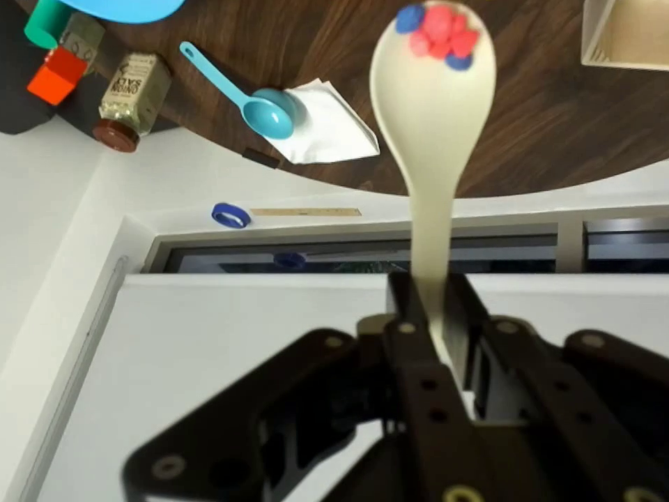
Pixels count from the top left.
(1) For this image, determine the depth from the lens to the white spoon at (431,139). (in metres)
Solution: Approx. 0.161 metres
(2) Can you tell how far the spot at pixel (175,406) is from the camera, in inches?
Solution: Approx. 48.5 inches
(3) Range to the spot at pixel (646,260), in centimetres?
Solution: Approx. 96.5 centimetres
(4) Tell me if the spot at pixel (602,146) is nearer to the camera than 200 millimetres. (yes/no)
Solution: No
